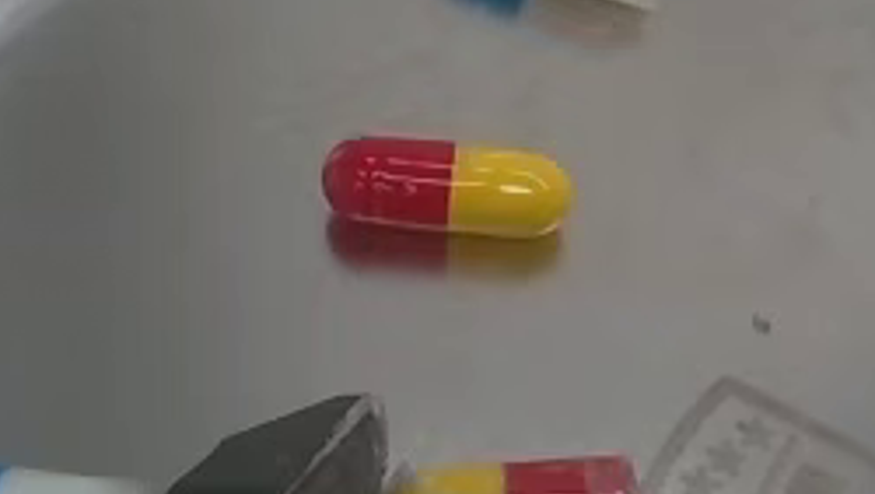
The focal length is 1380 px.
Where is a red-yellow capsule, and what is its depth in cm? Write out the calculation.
Pixel: (393, 183)
Endpoints: (322, 173), (570, 199)
Size in the image = sqrt((570 - 322)^2 + (199 - 173)^2) = 249 px
True size: about 2.0 cm
Depth = focal length * true size / size in the image = 1380 * 2.0 / 249 = 11.1 cm
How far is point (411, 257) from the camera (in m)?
0.114
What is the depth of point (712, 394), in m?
0.109
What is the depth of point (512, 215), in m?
0.113
